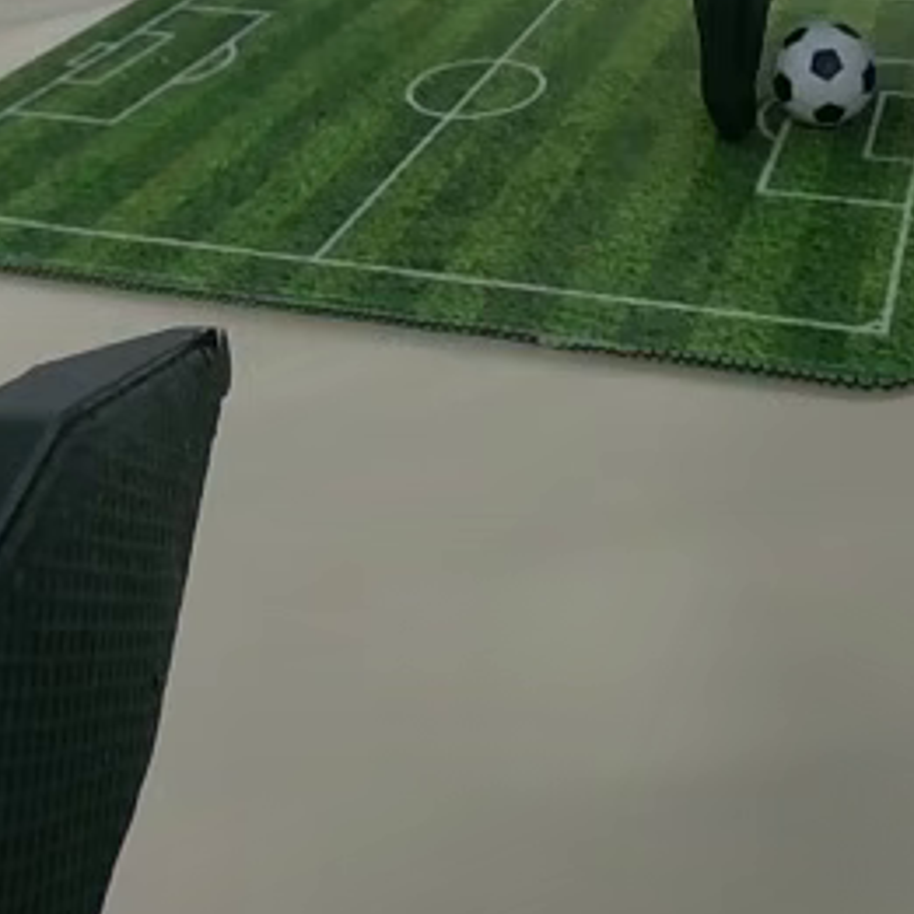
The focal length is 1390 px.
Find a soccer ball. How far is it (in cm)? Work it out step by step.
Position in the image: (824, 68)
Endpoints: (824, 26), (824, 127)
Apparent span = 127 - 26 = 101 px
Actual span ~ 2.3 cm
Depth = focal length * actual span / apparent span = 1390 * 2.3 / 101 = 31.7 cm
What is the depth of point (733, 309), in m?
0.24
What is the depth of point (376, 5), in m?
0.38
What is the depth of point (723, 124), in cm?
29.7
